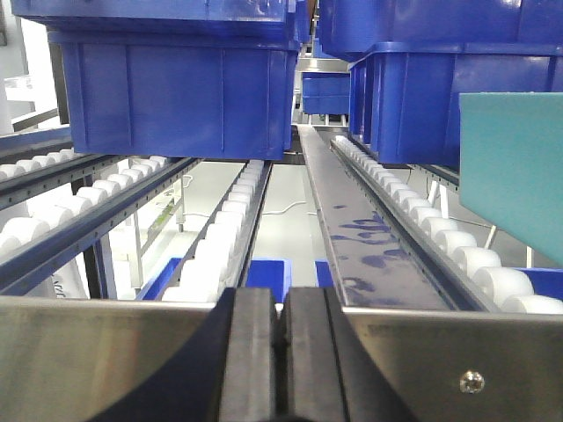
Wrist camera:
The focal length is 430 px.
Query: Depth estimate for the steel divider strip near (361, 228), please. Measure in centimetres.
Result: Depth: 31.6 centimetres.
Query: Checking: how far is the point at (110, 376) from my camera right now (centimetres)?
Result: Around 15.6 centimetres.
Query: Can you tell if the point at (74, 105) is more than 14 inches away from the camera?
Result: Yes.
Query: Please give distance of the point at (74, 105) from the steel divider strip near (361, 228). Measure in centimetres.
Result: The distance is about 47.7 centimetres.
